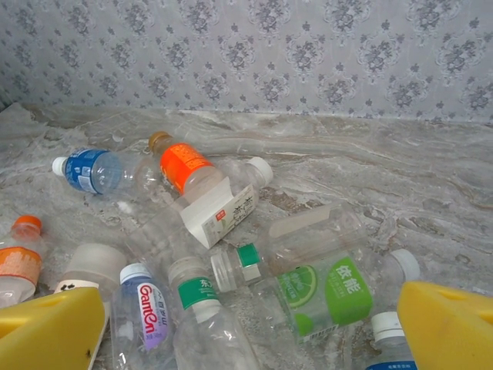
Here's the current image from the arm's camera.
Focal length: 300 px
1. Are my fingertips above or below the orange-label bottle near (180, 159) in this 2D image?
below
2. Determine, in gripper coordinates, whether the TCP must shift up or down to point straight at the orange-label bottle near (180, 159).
down
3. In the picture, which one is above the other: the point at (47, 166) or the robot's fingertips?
the point at (47, 166)
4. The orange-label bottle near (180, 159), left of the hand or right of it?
left
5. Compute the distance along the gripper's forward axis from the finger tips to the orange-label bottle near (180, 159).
30.9 cm
